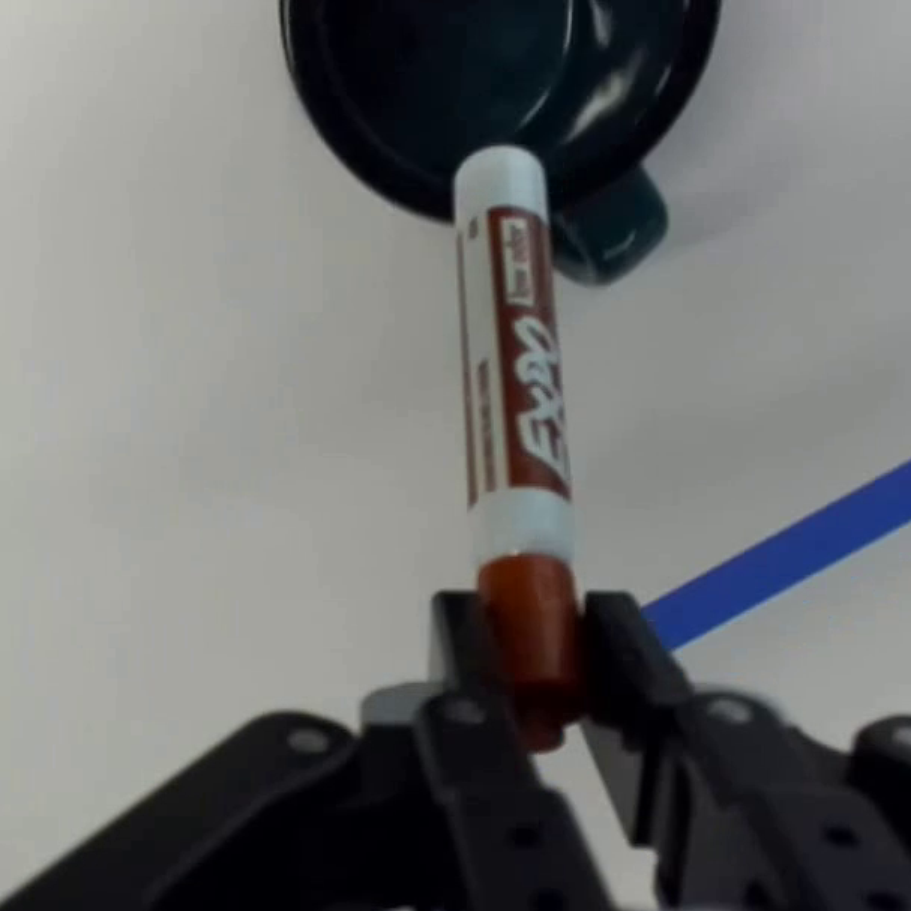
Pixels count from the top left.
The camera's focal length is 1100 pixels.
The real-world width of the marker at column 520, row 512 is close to 16 millimetres.
